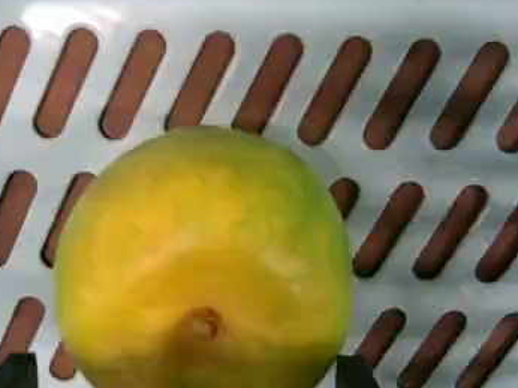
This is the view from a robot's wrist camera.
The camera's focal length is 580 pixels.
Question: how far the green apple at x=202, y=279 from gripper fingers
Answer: 1.6 inches

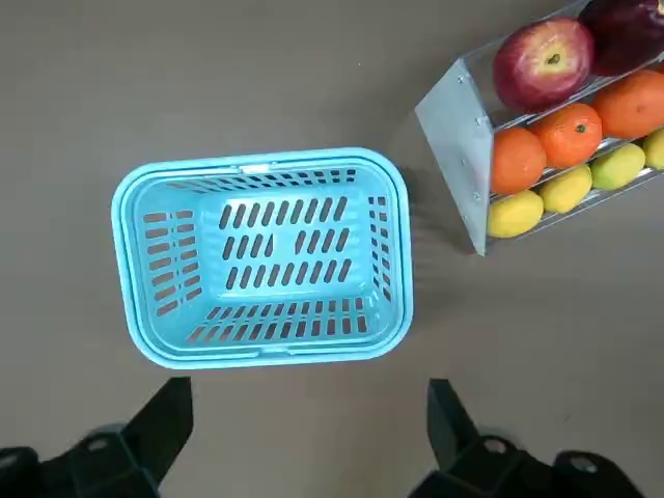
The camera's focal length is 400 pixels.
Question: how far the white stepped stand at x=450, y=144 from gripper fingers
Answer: 16.6 inches

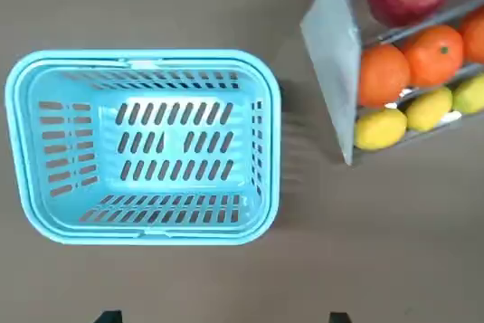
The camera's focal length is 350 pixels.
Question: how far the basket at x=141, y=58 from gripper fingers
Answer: 13.6 inches

